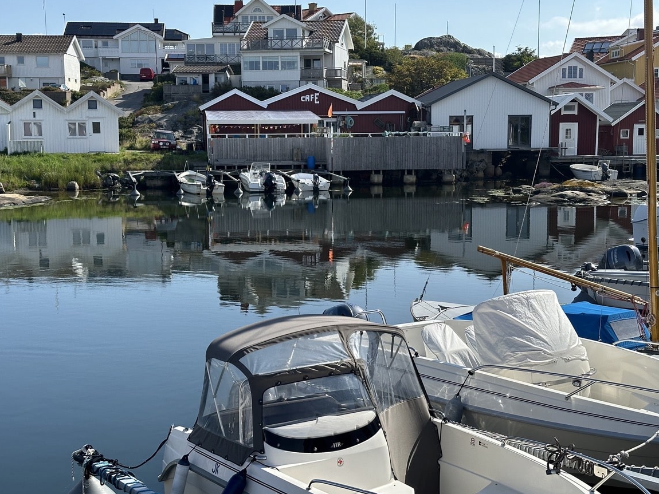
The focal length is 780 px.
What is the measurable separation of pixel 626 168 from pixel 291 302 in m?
41.8

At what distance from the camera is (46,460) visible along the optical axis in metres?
10.4

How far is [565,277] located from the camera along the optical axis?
43.2 feet

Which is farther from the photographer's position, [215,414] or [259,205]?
[259,205]

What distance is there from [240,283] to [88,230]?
13.4 metres

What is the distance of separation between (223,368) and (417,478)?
218 cm

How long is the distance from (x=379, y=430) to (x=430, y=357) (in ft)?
13.9

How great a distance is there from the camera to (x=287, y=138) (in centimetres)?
5262

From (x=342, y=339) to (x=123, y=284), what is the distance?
1623 cm

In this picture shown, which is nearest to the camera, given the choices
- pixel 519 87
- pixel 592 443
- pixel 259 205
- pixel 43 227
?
pixel 592 443

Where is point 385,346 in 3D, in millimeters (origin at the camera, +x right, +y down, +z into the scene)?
(561, 1001, 7829)

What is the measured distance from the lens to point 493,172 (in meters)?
56.3

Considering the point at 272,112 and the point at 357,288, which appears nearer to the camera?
the point at 357,288

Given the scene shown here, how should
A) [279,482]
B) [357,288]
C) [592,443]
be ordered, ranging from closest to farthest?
[279,482] < [592,443] < [357,288]

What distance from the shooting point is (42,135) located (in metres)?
53.5

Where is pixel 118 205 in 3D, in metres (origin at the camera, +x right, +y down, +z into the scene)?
(-11.62, -2.28, 42.77)

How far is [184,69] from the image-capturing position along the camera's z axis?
69.1 meters

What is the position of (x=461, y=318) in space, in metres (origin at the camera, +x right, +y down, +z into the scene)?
(2.44, 1.32, 14.42)

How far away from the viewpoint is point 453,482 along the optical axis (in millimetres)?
7753

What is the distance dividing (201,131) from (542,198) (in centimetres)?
2703

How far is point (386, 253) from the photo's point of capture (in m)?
27.6

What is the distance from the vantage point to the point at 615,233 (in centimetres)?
3167

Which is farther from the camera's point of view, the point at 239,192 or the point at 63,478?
the point at 239,192
